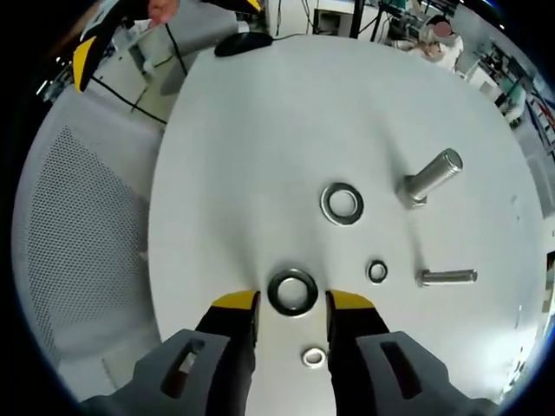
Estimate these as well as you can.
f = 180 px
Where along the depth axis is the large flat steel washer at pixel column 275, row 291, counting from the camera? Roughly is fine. That's 12cm.
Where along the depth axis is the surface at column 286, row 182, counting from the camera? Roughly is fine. That's 15cm.
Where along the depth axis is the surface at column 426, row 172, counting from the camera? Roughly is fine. That's 11cm.
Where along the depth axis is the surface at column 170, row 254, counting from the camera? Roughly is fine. That's 13cm.
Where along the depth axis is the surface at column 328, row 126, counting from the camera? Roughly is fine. That's 17cm.
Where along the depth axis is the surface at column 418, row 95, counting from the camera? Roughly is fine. That's 19cm.
